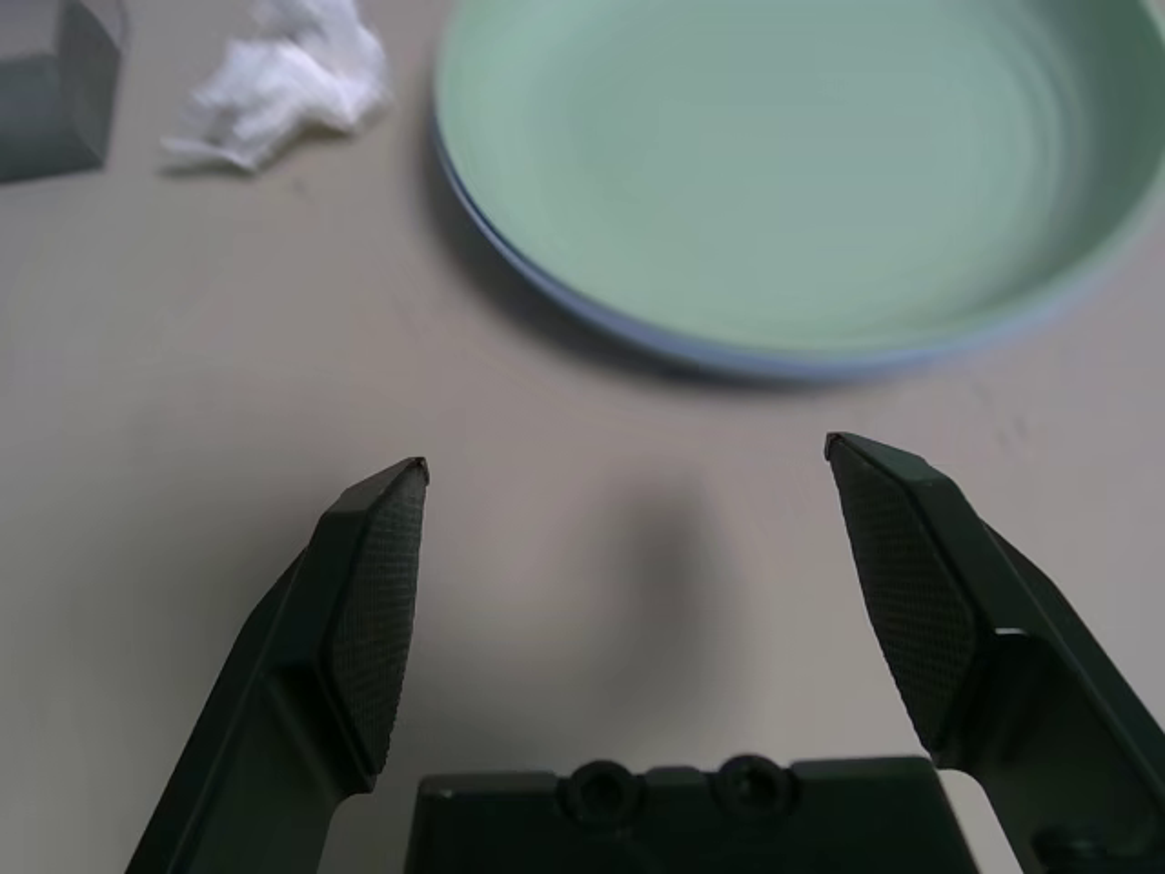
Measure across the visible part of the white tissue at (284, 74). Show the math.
Actual size ≈ 7.1 cm
Endpoints: (187, 112), (378, 39)
Size in the image = √((378 − 187)² + (112 − 39)²) = 204 px
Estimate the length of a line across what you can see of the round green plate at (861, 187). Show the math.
Actual size ≈ 18.0 cm
Endpoints: (457, 187), (1151, 187)
Size in the image = 1151 − 457 = 694 px
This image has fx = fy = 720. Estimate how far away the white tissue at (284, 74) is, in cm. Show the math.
Depth = focal length × actual size / size in the image = 720 × 7.1 / 204 = 25.1 cm
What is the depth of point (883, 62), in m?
0.233
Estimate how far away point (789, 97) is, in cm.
22.9
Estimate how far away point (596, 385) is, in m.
0.196
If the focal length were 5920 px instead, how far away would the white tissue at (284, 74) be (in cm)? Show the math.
Depth = focal length × actual size / size in the image = 5920 × 7.1 / 204 = 206.0 cm
